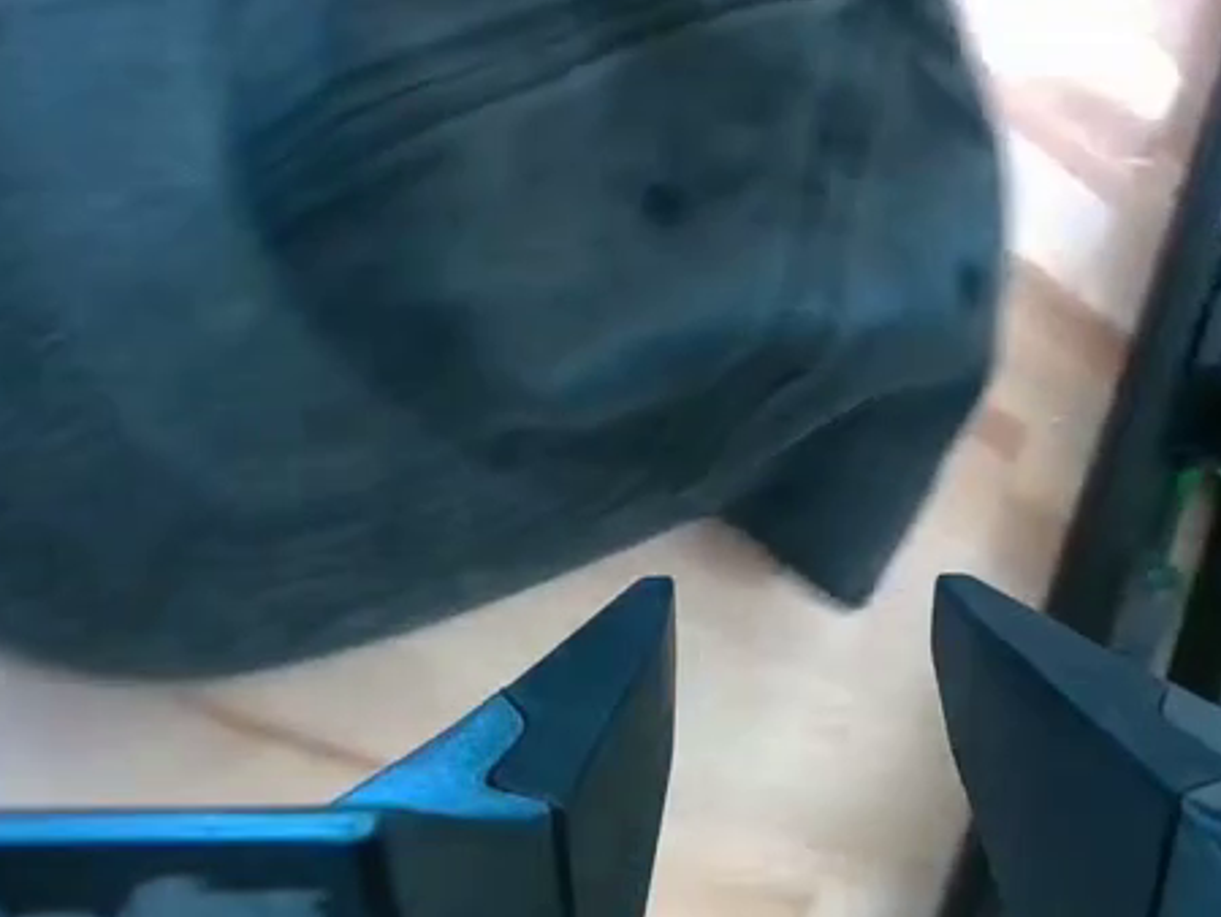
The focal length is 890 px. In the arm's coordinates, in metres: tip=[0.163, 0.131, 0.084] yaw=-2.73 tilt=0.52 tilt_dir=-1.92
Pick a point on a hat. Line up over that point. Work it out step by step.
Hat: at (421, 288)
Spot straight below the gripper: (631, 563)
Gap right in the image ≈ -0.045 m
Gap up in the image ≈ 0.049 m
Image right, in the arm's axes = (cos(yaw), sin(yaw)) = (cos(-2.73), sin(-2.73)) = (-0.916, -0.400)
Image up, in the arm's axes = (-sin(yaw), cos(yaw)) = (0.400, -0.916)
Move = gap right * image right + gap up * image up = -0.045 * (-0.916, -0.400) + 0.049 * (0.400, -0.916) = (0.061, -0.027) m
Goal = tip + move = (0.163, 0.131) + (0.061, -0.027) = (0.224, 0.104) m
Distance to move = sqrt(0.061^2 + (-0.027)^2) = 0.067 m
Lined up before the move (within 0.02 m)? 0.067 >= 0.02, so no
